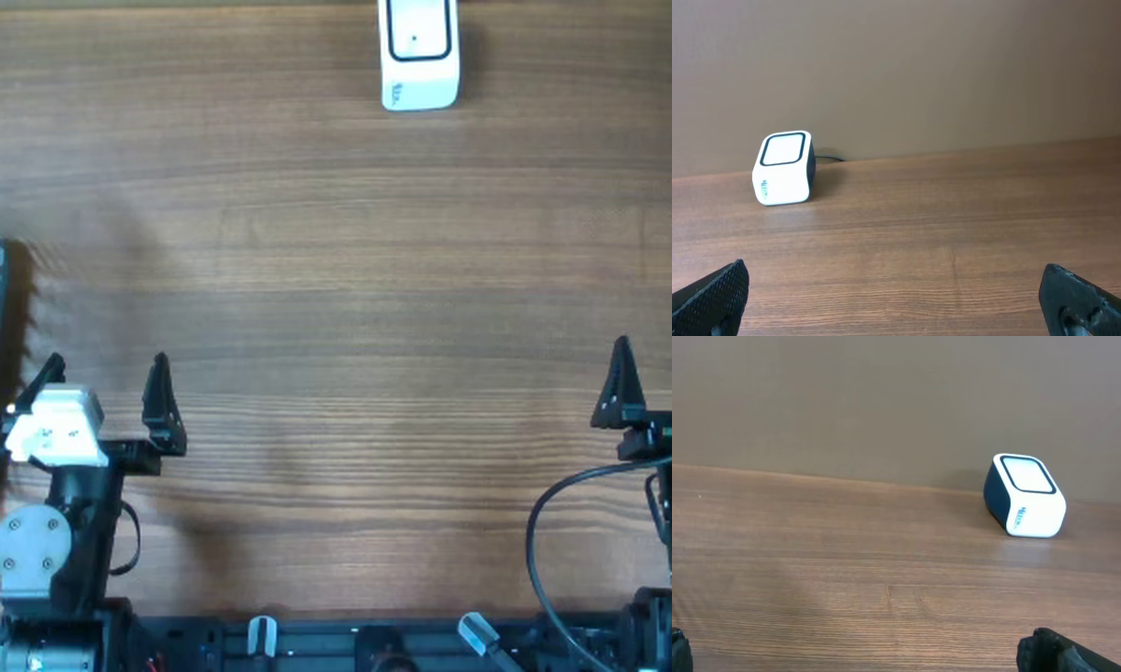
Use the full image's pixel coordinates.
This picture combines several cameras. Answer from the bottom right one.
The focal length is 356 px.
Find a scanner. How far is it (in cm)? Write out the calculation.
Pixel: (1024, 497)
Opposite edges: (983, 495), (1063, 495)
Size in pixels = 1063 - 983 = 80 px
Real size ≈ 11.6 cm
Distance = focal length × real size / size in pixels = 356 × 11.6 / 80 = 51.6 cm
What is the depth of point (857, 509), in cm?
53.5
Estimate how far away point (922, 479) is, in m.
0.643
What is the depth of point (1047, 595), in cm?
41.3
